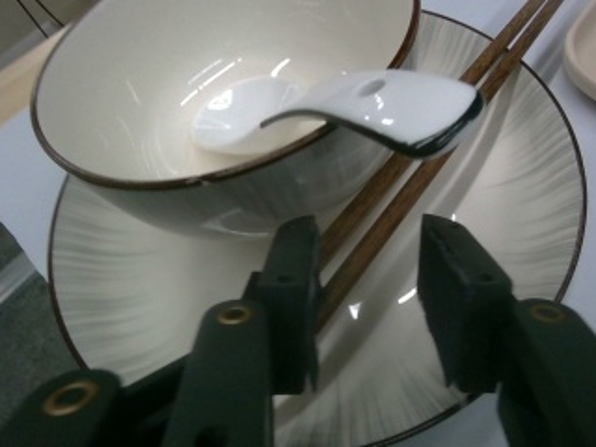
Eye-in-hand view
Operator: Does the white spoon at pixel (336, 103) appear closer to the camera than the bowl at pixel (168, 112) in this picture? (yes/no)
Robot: yes
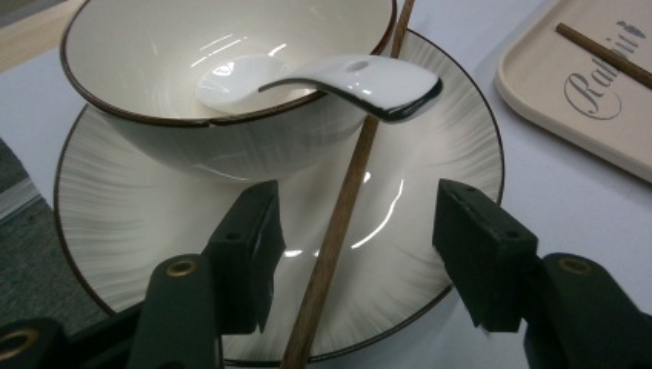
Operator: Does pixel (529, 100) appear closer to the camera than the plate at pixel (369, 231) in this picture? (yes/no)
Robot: no
